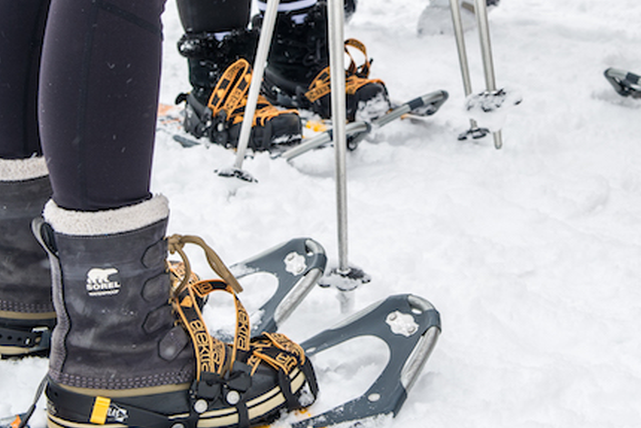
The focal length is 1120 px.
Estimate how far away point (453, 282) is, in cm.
156.2
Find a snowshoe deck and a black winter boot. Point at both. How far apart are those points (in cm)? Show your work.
Snowshoe deck: pixel (264, 316), depth ≈ 141.4 cm
Black winter boot: pixel (149, 340), depth ≈ 118.4 cm
Difference across the image ≈ 9.5 cm
Depth difference = 141.4 - 118.4 = 23.0 cm
Straight-line distance = sqrt(difference across the image^2 + depth difference^2) = sqrt(9.5^2 + 23.0^2) = 24.9 cm
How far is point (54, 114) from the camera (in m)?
1.110
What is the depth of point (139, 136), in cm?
114.0
